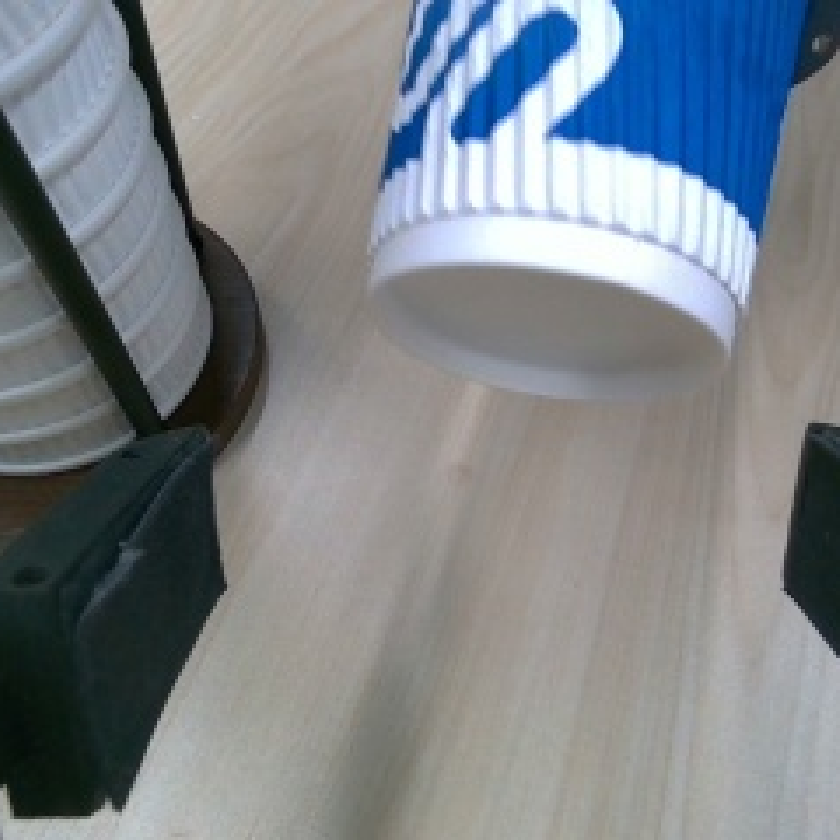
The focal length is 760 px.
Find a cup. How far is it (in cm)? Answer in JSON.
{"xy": [593, 110], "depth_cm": 9.3}
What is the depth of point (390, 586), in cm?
17.6
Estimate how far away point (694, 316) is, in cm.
9.7
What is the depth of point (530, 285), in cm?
9.8
